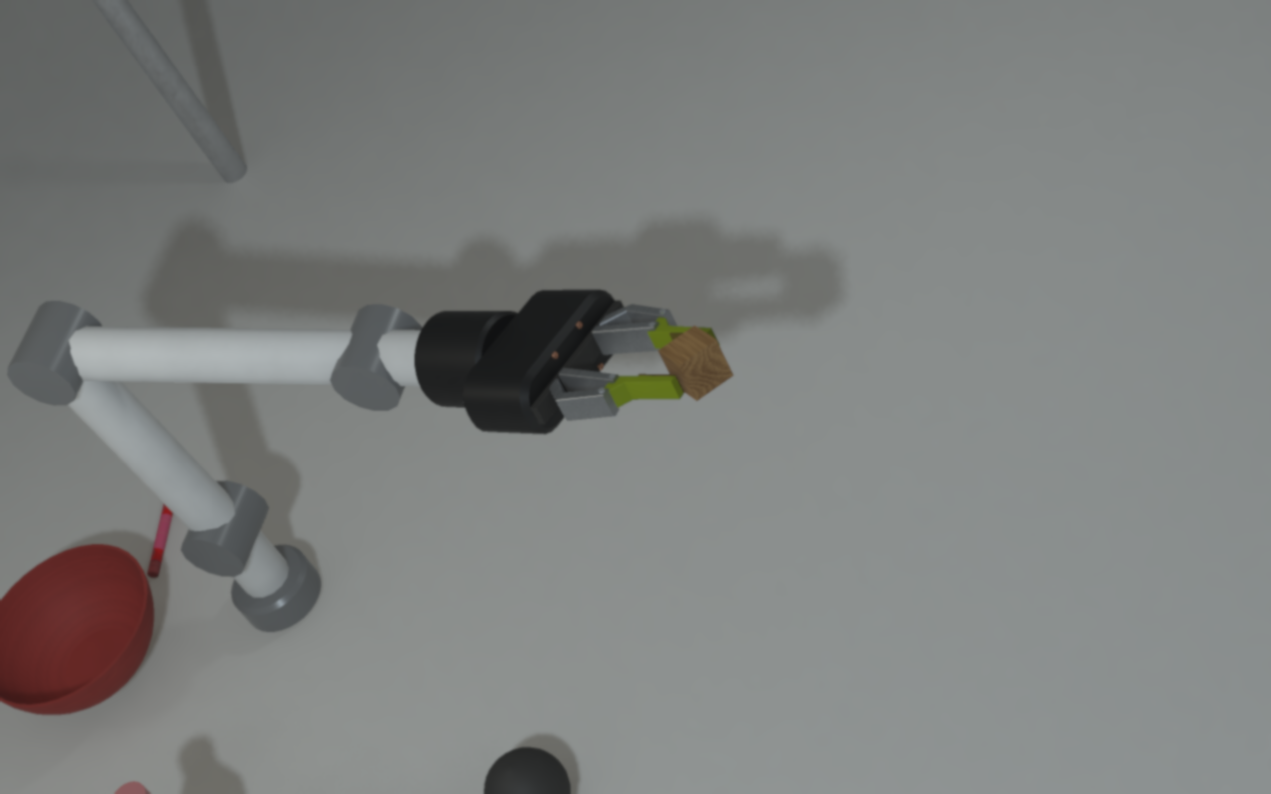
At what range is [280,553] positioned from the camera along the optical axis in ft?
7.071

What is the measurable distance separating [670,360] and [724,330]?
479 mm

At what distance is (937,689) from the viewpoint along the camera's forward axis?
6.074ft

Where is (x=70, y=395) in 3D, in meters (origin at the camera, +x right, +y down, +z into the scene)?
(-0.437, -0.001, 1.917)

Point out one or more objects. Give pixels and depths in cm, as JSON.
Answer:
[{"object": "block", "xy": [696, 362], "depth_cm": 168.6}]

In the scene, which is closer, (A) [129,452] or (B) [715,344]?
(B) [715,344]

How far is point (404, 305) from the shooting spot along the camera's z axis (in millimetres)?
2349

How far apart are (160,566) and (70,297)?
1.401 feet

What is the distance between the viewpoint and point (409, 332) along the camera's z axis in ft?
6.114

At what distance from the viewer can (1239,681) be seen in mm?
1758

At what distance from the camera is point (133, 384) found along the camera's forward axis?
7.971 feet

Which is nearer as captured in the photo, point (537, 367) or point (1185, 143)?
point (537, 367)

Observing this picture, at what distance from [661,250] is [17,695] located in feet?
2.278

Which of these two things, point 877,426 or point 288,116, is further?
point 288,116

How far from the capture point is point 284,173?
2548mm

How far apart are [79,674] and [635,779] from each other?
57.7 cm

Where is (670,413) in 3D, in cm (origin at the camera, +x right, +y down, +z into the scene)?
(3.0, 1.4, 213.1)

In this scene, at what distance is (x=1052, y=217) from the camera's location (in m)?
2.103
